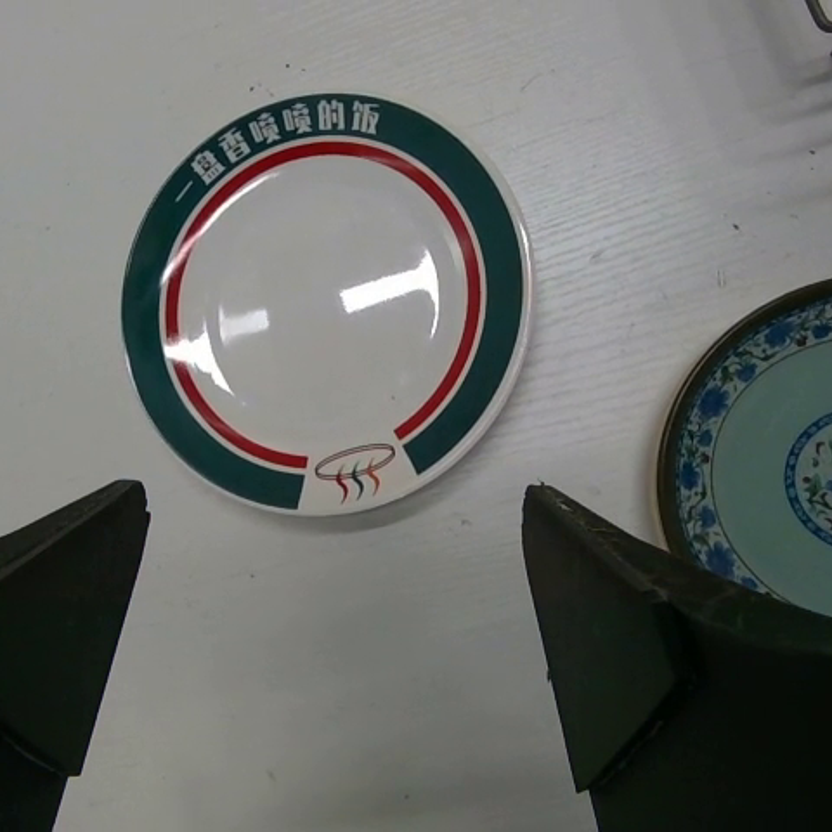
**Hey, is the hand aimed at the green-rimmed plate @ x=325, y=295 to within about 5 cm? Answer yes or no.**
no

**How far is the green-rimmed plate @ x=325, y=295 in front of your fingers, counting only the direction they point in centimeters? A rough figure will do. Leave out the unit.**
15

